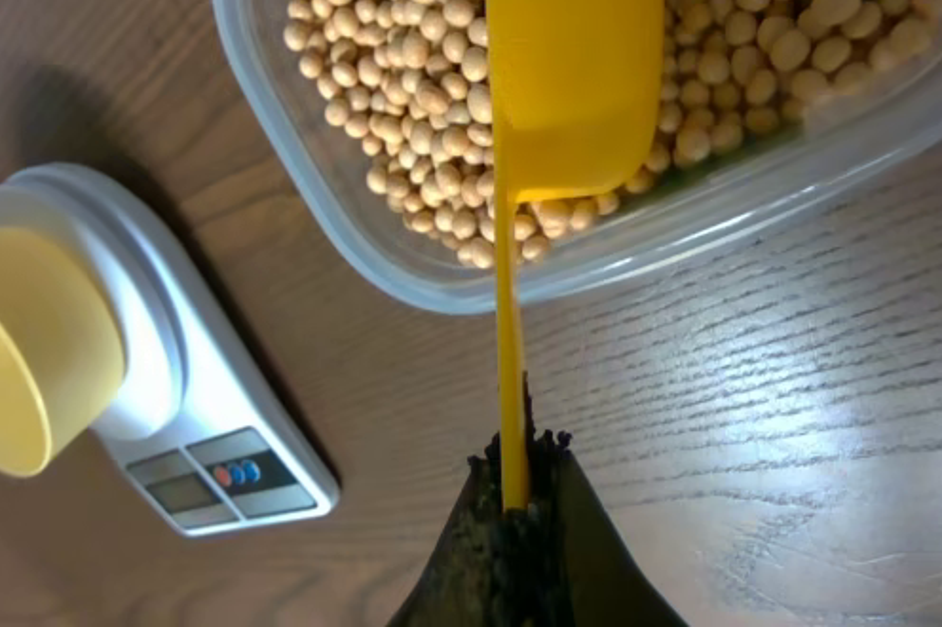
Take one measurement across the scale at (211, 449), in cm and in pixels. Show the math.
Real size ≈ 21.6 cm
Opposite edges: (25, 169), (259, 524)
Size in the image = sqrt((259 - 25)^2 + (524 - 169)^2) = 425 px
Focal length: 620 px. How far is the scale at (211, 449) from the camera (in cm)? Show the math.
Distance from the camera = focal length * real size / size in the image = 620 * 21.6 / 425 = 31.5 cm
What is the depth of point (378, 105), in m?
0.156
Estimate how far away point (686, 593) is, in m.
0.254
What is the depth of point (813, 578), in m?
0.225
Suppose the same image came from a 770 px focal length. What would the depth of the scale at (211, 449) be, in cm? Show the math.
Distance from the camera = focal length * real size / size in the image = 770 * 21.6 / 425 = 39.1 cm
